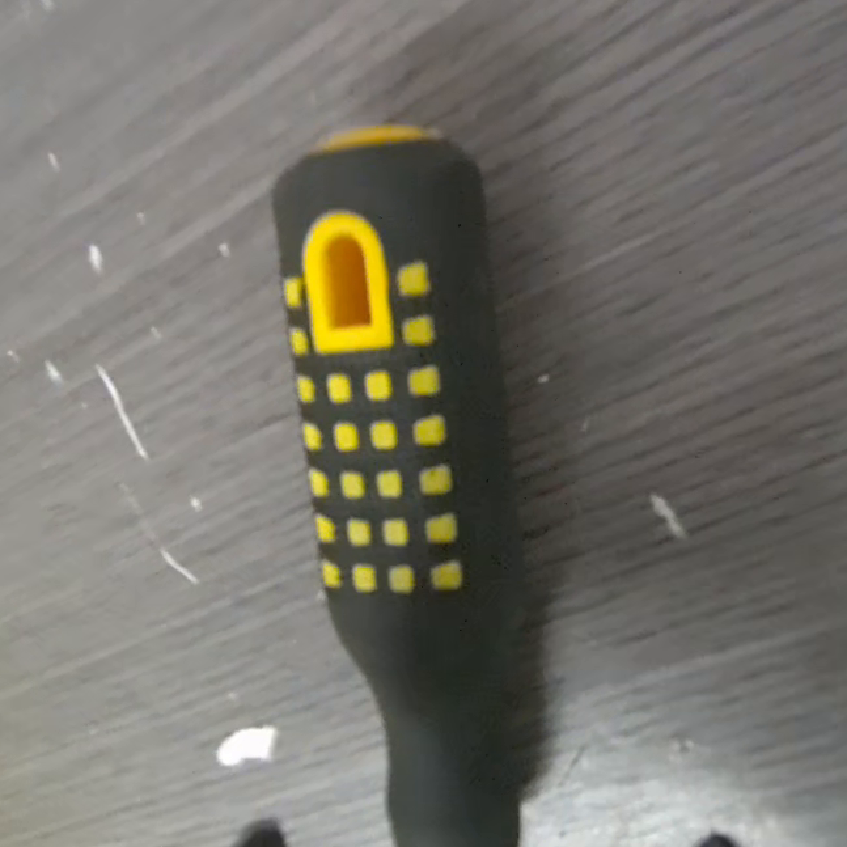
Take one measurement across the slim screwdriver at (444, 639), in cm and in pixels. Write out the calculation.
True size ≈ 2.1 cm
Opposite edges: (347, 650), (517, 631)
Size in pixels = √((517 − 347)² + (650 − 631)²) = 171 px
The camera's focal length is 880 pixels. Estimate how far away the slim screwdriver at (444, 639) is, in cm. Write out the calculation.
Depth = focal length × true size ÷ size in pixels = 880 × 2.1 ÷ 171 = 10.8 cm
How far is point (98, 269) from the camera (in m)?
0.145
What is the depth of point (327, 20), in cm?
12.6
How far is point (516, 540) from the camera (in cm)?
11.1
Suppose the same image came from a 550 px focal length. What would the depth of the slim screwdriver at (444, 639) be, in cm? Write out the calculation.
Depth = focal length × true size ÷ size in pixels = 550 × 2.1 ÷ 171 = 6.8 cm
